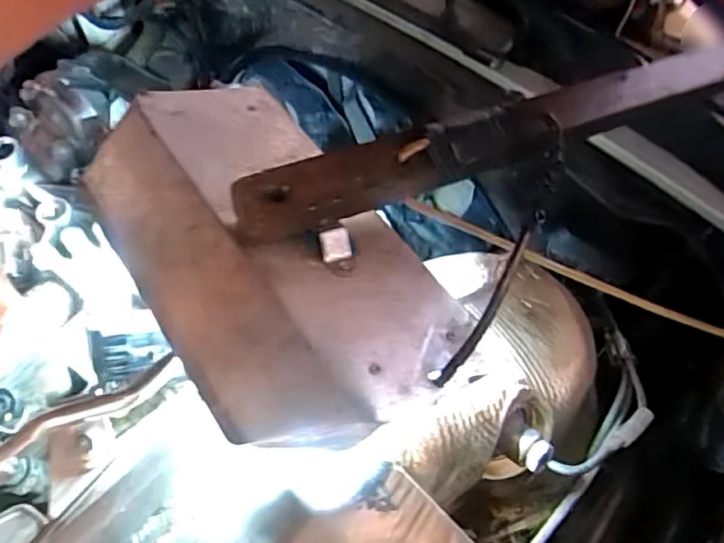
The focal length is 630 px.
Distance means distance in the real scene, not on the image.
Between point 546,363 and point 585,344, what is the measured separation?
1.77 inches

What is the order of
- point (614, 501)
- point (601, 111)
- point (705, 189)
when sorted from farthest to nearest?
1. point (614, 501)
2. point (705, 189)
3. point (601, 111)

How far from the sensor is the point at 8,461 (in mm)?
247

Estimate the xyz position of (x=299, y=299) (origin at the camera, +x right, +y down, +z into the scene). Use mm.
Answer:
(-29, 13, 285)

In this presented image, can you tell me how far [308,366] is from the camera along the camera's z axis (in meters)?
0.265

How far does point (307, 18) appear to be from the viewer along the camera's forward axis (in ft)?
2.145

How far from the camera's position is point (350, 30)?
61.4cm

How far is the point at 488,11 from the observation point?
528 millimetres

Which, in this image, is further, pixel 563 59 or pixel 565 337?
pixel 563 59

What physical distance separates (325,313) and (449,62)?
1.211 feet

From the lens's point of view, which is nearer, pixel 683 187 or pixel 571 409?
pixel 571 409

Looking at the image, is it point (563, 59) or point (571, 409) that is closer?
point (571, 409)

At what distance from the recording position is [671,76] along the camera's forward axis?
1.325 ft

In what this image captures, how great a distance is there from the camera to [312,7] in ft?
2.101

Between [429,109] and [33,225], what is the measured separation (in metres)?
0.363

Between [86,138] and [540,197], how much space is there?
37.2 centimetres

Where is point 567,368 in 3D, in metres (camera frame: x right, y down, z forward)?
(0.130, 0.062, 0.399)

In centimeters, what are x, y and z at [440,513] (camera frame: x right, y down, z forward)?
(3.6, 11.0, 28.6)

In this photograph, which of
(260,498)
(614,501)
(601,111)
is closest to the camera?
(260,498)

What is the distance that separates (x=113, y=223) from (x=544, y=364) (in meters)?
0.263

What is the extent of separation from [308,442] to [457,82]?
41.3 cm

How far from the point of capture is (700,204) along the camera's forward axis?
0.476 metres

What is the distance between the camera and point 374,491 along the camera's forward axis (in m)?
0.270
